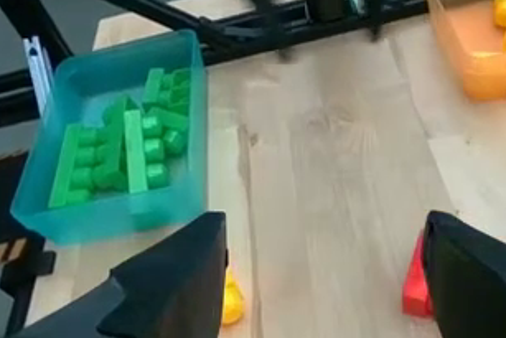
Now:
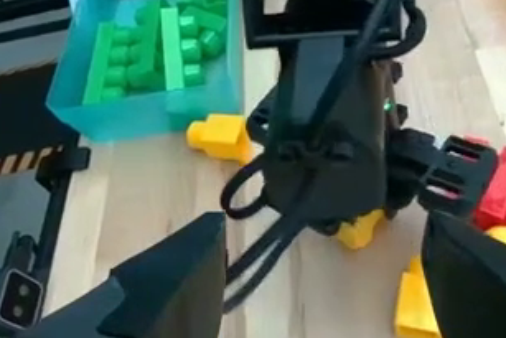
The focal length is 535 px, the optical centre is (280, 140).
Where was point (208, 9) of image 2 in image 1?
[172, 109]
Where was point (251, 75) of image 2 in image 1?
[214, 173]
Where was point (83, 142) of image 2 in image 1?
[48, 246]
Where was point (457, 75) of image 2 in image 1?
[412, 165]
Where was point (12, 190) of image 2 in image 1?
out of view
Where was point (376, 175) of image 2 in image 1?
moved
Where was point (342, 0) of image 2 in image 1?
moved
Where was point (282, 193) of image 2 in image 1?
moved
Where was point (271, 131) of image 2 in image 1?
moved
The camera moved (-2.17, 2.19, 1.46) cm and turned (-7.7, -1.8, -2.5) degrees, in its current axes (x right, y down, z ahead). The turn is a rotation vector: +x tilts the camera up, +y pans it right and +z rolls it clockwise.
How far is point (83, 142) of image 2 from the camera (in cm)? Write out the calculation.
In image 1: (48, 246)
Lens distortion: small
Without the rotation = (48, 246) rotated by (7.7, 1.8, 2.5) degrees = (68, 162)
Disparity in y = 162 - 142 = 20 px
Pixels from centre = 162 - 140 = 22 px
Depth = (focal length * move down - pixels from centre * move ahead) / disparity = (535 * 2.19 - 22 * 1.46) / 20 = (1171.65 - 32.12) / 20 = 1139.53 / 20 = 57.0 cm
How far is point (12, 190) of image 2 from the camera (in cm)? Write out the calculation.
In image 1: out of view, so can't triangulate
Depth ~ 170.3 cm
